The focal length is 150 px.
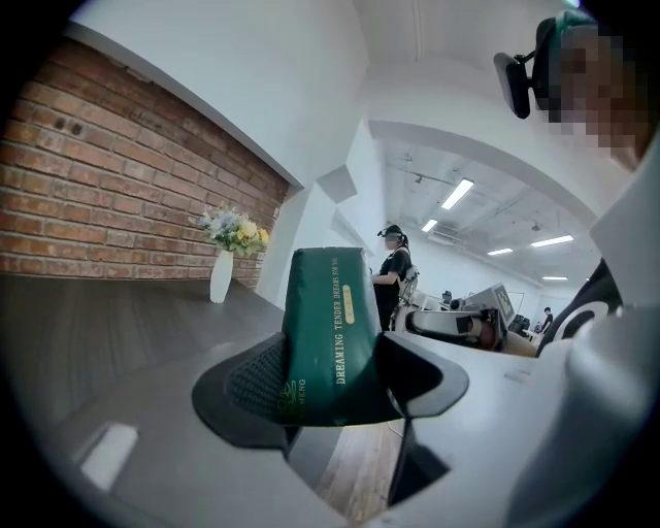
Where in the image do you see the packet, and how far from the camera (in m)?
[324, 330], 0.102 m

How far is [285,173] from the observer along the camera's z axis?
742 mm

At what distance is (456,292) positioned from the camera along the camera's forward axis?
3.965 m

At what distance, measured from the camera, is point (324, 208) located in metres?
1.067

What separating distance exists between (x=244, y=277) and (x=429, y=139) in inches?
61.28

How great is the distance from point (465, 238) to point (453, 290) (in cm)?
158.8

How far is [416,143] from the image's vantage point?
0.926 meters

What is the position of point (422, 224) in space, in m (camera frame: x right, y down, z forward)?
(2.685, -1.126, 4.177)

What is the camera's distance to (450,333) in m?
0.140

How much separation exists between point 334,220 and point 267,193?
3.080 feet

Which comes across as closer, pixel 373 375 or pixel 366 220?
pixel 373 375

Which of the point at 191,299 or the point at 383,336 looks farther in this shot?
the point at 191,299

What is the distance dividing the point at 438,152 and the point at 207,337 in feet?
9.479

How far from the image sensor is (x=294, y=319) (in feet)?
0.348

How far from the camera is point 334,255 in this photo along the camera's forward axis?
0.423 feet

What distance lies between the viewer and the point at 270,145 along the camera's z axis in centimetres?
56.1

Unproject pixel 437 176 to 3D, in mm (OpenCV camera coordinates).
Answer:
(1829, -1477, 2184)

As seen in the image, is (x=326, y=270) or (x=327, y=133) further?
(x=327, y=133)

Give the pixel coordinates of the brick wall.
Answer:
[102,207]
